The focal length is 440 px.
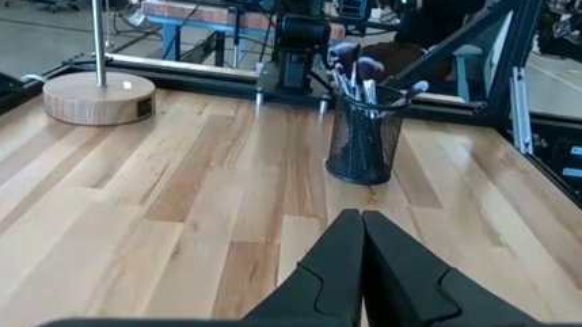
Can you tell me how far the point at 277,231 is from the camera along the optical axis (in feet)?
1.34

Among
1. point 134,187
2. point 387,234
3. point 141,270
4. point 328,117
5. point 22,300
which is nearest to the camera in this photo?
point 387,234

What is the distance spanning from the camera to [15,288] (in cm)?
31.8

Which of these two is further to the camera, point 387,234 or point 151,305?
point 151,305

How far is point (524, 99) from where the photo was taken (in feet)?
2.29

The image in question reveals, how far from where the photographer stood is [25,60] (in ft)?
11.60

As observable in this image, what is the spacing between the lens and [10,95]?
23.63 inches

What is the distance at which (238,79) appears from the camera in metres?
0.78

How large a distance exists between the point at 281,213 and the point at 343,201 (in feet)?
0.25

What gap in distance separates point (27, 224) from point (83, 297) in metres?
0.11

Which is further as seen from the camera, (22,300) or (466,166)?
(466,166)

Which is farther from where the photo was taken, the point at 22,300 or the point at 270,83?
the point at 270,83

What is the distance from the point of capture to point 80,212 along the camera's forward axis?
40.8cm

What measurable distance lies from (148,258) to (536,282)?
13.06 inches

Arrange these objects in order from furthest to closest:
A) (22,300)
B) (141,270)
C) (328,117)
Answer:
(328,117) > (141,270) > (22,300)

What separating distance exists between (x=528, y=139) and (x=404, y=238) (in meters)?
0.69

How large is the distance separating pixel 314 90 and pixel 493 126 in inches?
12.78

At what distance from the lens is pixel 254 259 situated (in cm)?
37.0

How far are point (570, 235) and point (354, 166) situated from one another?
246 mm

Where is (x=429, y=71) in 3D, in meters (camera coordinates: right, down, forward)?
(0.236, -0.157, 0.731)

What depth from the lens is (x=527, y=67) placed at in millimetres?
717

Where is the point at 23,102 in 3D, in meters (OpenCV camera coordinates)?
(-0.361, -0.083, 0.623)

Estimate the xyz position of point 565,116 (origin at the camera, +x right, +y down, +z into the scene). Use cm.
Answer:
(53.2, -9.2, 80.7)
